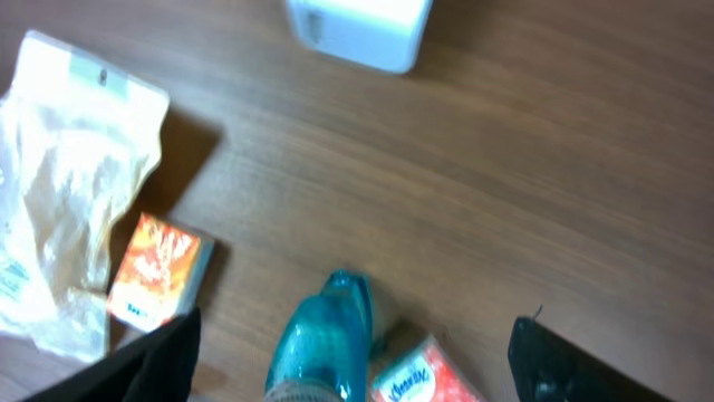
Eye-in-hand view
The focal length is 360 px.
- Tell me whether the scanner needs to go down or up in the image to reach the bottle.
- down
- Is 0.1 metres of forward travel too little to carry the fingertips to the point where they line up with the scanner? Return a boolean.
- true
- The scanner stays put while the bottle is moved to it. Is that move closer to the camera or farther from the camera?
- farther
